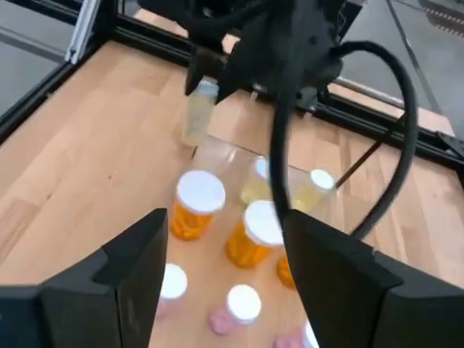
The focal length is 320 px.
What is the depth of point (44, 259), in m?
0.322
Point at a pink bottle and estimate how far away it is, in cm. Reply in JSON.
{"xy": [237, 314], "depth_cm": 22.9}
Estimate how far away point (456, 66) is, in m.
3.243
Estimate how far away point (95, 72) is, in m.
0.534
